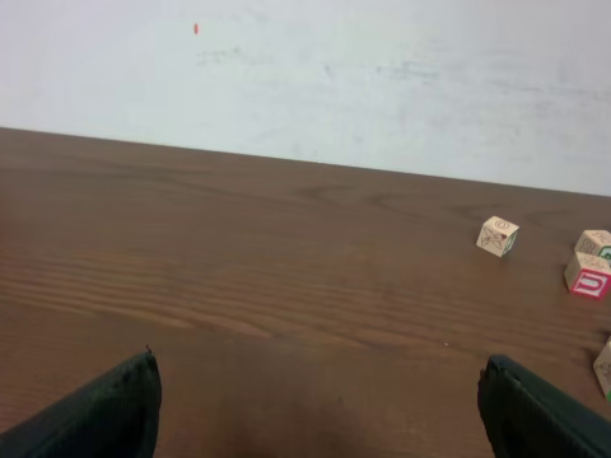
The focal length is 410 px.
Q: distance camera pixel x=264, y=42
Answer in a sentence.
A: Measured from the camera, pixel x=264, y=42 is 0.536 meters away.
Q: Nearer to camera: pixel x=523, y=269, or pixel x=554, y=222? Answer in a sentence.
A: Comparing pixel x=523, y=269 with pixel x=554, y=222, the nearer to the camera is pixel x=523, y=269.
Q: How far away from the viewer does pixel x=390, y=79 sit? Answer in a sentence.
A: The distance from the camera to pixel x=390, y=79 comes out to 0.543 meters.
Q: Tell me: pixel x=153, y=242 or pixel x=382, y=38, which is nearer the camera? Answer in a sentence.
A: Between pixel x=153, y=242 and pixel x=382, y=38, the one closer to the camera is pixel x=153, y=242.
Q: Estimate the camera's range to pixel x=421, y=62. Answer in a sentence.
A: Looking through the camera, pixel x=421, y=62 is about 0.528 meters away.
